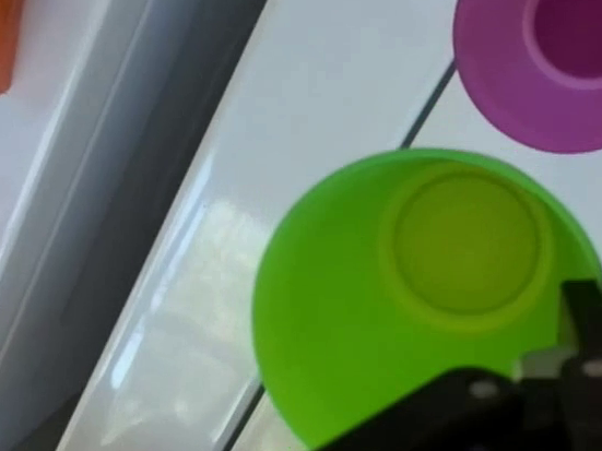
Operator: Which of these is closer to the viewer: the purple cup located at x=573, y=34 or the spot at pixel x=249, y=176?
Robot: Closer: the purple cup located at x=573, y=34
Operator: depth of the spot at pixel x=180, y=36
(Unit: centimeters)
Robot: 48.3 cm from the camera.
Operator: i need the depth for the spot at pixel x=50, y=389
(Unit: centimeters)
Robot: Its depth is about 67.5 cm.
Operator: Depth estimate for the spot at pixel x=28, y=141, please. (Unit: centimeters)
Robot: Around 43.9 cm.
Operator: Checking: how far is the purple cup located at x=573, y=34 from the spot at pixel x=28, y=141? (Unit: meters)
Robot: Roughly 0.275 m in a straight line.
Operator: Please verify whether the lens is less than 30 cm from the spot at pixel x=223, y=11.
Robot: no
